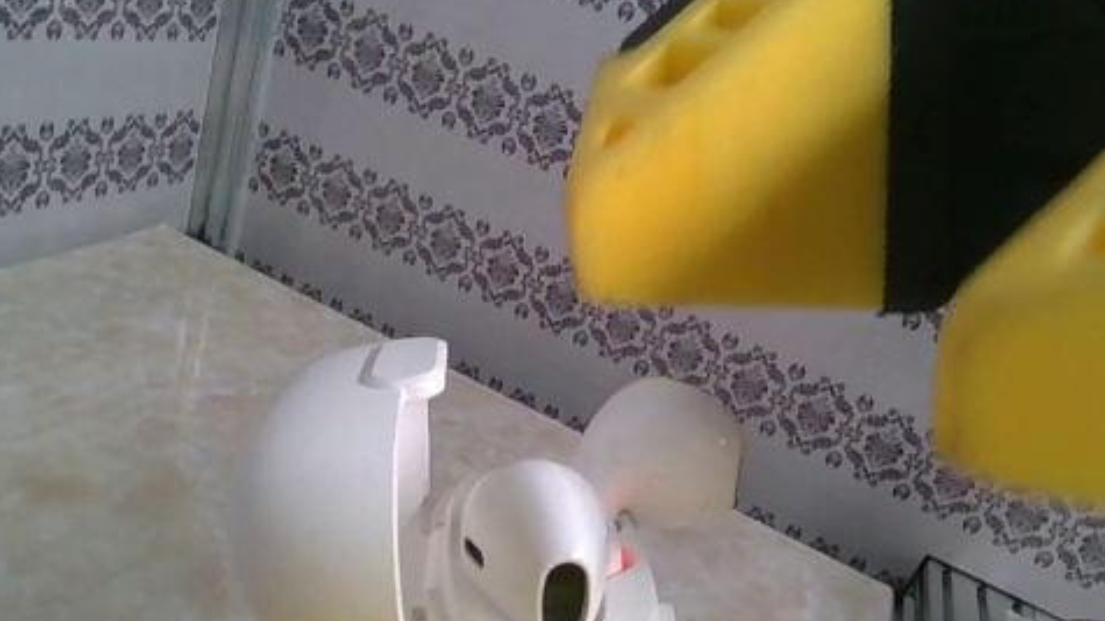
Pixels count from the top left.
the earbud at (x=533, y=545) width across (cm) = 1.4
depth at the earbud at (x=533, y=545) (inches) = 2.9
